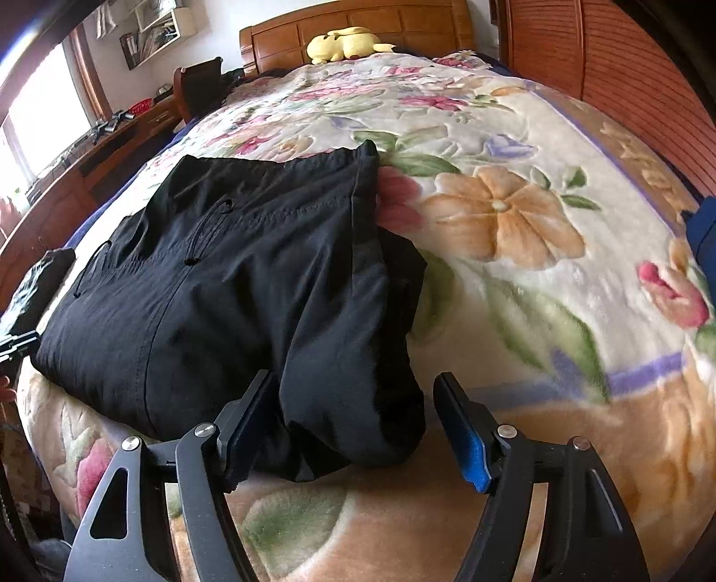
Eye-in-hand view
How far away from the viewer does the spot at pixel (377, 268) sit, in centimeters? 14.0 cm, roughly.
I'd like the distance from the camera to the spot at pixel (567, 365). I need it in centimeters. Estimated at 12.2 cm.
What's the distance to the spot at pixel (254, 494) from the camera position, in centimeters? 10.6 cm, roughly.
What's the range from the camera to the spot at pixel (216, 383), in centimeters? 13.0 cm from the camera.
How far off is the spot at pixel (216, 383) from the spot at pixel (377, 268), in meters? Approximately 0.104 m.
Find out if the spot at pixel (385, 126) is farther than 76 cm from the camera nope
